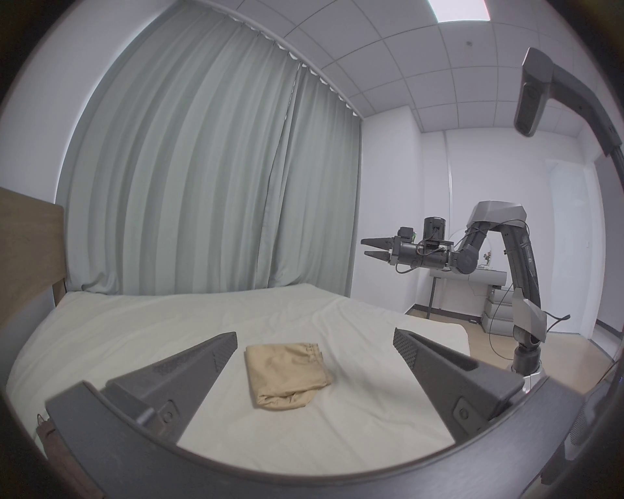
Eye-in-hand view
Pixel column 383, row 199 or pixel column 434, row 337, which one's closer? pixel column 434, row 337
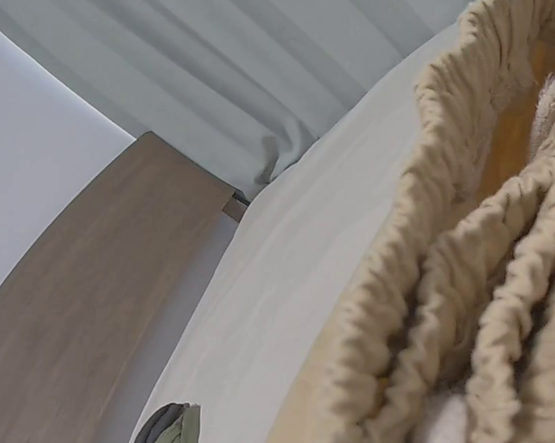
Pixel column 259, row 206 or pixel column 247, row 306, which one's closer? pixel column 247, row 306
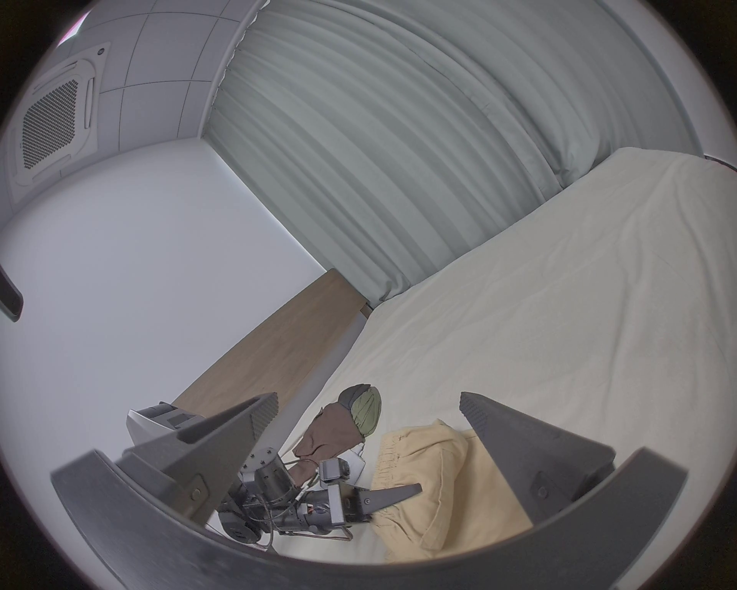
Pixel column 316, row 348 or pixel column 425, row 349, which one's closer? pixel column 425, row 349
